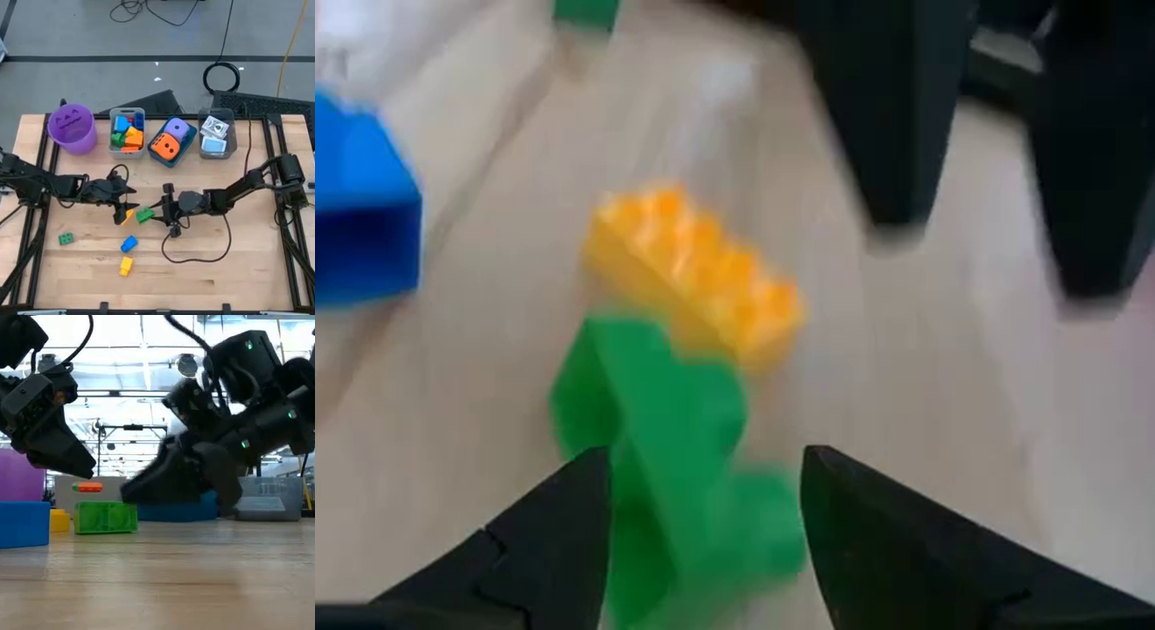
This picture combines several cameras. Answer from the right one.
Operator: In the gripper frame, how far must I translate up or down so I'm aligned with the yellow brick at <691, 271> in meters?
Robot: 0.016 up
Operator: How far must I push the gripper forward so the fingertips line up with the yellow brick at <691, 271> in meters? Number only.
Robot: 0.081
